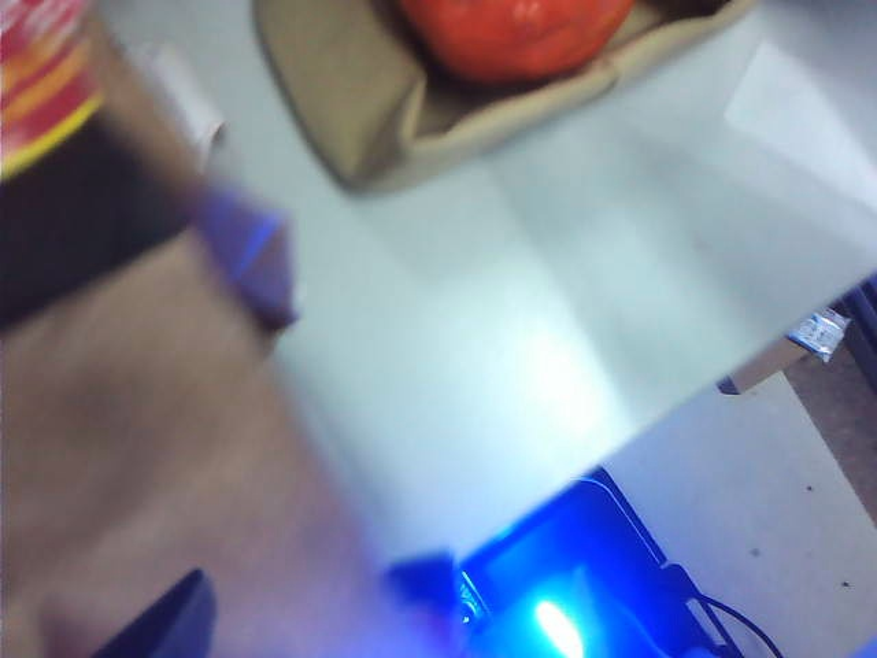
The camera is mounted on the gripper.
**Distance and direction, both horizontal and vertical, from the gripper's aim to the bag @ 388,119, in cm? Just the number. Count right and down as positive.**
(-1.3, -3.9)

